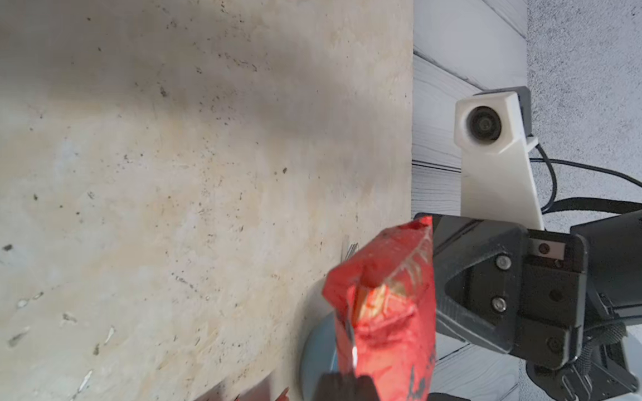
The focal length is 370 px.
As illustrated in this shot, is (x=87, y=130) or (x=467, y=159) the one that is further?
(x=467, y=159)

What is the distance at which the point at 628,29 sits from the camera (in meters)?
0.599

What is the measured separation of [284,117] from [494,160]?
19.3 centimetres

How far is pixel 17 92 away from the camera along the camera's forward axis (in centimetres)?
16.1

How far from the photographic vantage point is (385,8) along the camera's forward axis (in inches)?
22.10

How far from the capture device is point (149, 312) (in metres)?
0.228

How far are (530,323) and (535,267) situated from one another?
2.7 centimetres

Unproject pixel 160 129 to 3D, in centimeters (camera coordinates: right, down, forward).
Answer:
(-9.5, -4.0, 22.4)

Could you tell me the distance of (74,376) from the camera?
0.636ft

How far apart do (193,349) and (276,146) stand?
0.525 feet

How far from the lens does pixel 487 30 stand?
676mm

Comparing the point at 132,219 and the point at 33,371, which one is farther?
the point at 132,219

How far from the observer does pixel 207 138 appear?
258mm

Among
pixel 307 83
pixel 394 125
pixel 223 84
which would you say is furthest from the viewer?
pixel 394 125

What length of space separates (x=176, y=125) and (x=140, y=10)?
0.063 meters

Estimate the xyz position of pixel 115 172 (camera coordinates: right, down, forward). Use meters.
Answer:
(-0.109, -0.014, 0.202)

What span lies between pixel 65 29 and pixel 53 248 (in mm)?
95

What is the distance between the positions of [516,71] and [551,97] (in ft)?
0.256

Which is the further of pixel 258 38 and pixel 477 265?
pixel 258 38

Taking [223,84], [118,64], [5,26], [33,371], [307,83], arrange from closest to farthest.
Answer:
[5,26]
[33,371]
[118,64]
[223,84]
[307,83]

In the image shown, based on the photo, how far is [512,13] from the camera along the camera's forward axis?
0.658 metres

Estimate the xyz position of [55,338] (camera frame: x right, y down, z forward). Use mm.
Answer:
(-124, 59, 184)

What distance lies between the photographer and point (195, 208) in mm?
254
